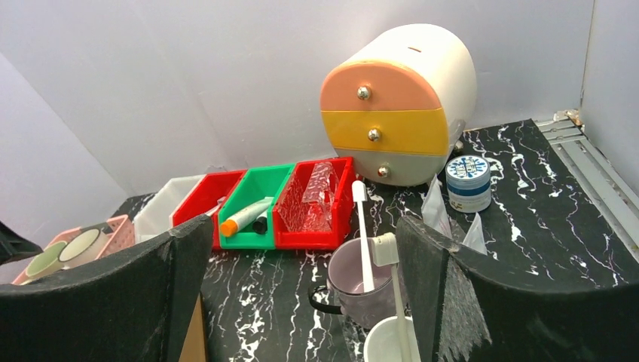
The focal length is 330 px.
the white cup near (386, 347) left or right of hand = right
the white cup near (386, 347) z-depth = 31.5 cm
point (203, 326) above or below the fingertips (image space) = below
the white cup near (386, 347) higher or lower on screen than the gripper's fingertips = lower
